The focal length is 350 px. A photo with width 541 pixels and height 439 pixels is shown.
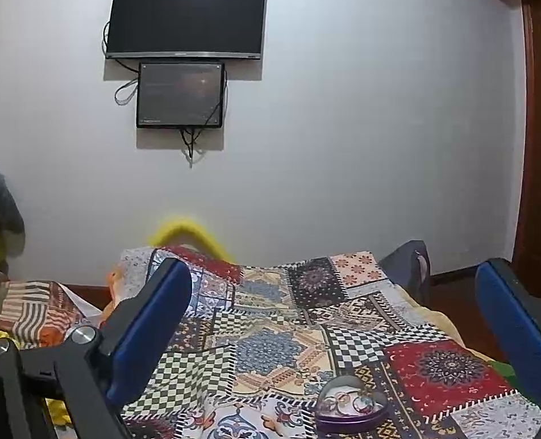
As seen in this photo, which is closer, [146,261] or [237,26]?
[146,261]

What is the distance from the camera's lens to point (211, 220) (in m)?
1.639

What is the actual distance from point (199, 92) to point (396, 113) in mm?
994

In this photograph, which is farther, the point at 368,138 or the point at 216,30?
the point at 368,138

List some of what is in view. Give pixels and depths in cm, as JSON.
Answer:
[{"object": "small purple heart-shaped jewelry box", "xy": [349, 405], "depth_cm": 43.6}, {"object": "TV", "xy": [188, 13], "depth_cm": 132.2}, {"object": "patchwork bedspread", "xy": [277, 343], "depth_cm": 60.5}]

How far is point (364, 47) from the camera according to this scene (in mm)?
1549

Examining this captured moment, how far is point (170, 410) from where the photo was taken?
47.4 cm

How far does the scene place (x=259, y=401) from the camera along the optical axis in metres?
0.458

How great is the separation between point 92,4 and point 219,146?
0.963 m

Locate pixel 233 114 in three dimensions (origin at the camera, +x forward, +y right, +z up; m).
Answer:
(1.538, -0.175, 0.470)

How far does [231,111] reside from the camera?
1530 millimetres

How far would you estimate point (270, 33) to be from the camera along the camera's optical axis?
4.805 ft

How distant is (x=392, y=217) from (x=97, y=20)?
182.0cm

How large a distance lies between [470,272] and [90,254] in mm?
2253

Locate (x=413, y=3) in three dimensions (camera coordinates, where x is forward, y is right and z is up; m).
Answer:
(1.518, 0.749, 1.172)

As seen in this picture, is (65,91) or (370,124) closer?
(65,91)

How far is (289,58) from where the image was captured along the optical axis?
4.946 feet

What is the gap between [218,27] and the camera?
4.462ft
